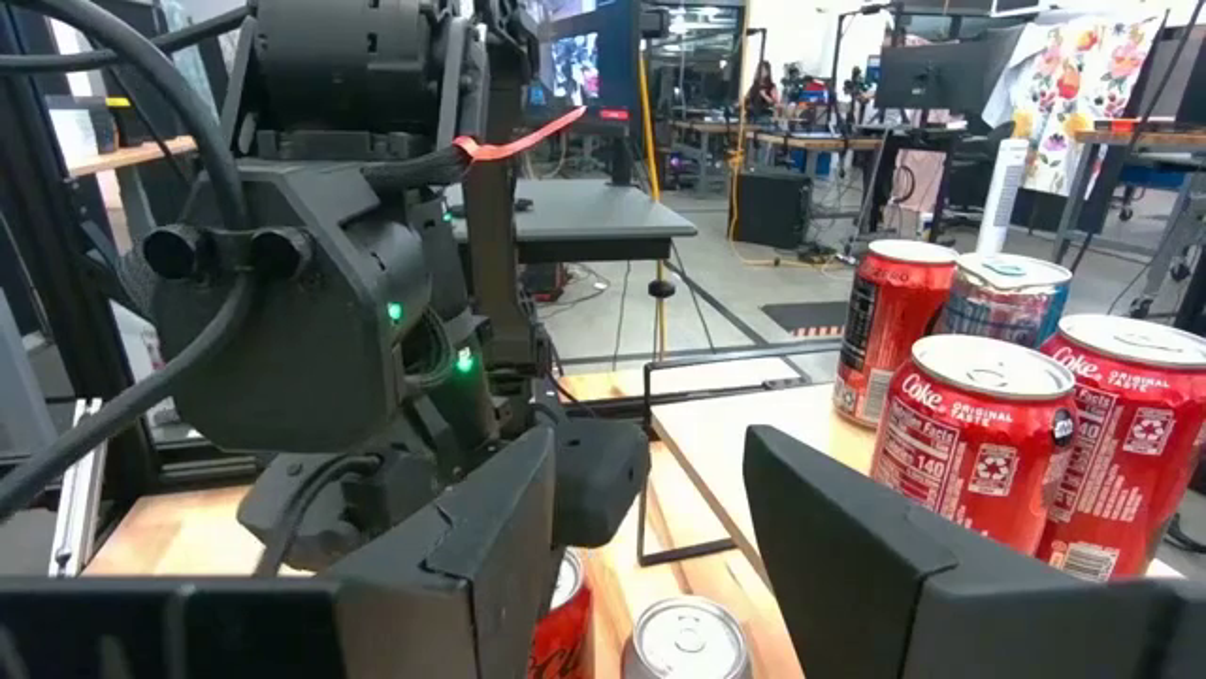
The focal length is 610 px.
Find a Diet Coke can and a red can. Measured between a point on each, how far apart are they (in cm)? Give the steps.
Diet Coke can: at (907, 270), depth ≈ 37.5 cm
Red can: at (973, 444), depth ≈ 22.0 cm
Offset in the image plane ≈ 9.8 cm
Depth offset = 37.5 − 22.0 = 15.5 cm
Straight-line distance = √(offset in the image plane² + depth offset²) = √(9.8² + 15.5²) = 18.3 cm
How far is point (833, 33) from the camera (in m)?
4.86
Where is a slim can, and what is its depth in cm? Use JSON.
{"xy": [1010, 289], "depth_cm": 30.3}
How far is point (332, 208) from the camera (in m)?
0.16
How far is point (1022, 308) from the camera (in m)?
0.30
